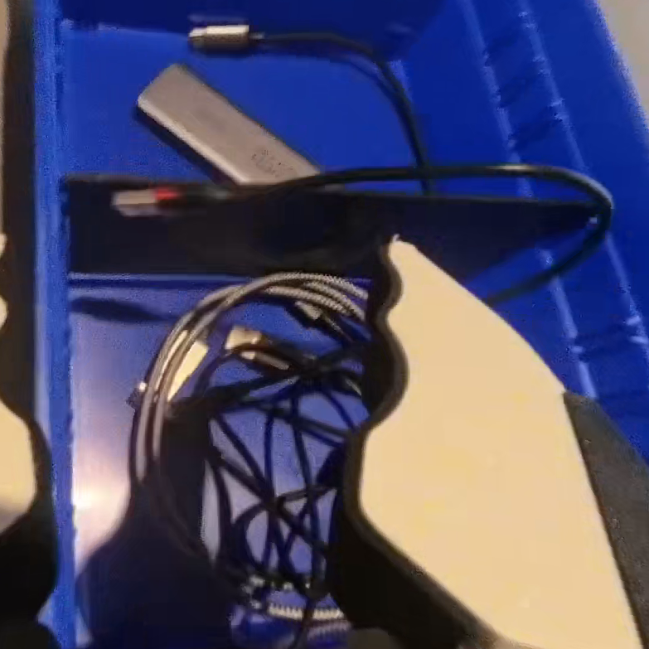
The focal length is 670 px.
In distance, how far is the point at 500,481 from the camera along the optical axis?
0.080 metres

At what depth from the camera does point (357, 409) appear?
28.8 centimetres

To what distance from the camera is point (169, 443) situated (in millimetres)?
247

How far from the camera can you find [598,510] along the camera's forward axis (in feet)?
0.261

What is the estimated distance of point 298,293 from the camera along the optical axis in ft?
0.919

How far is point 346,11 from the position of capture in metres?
0.325
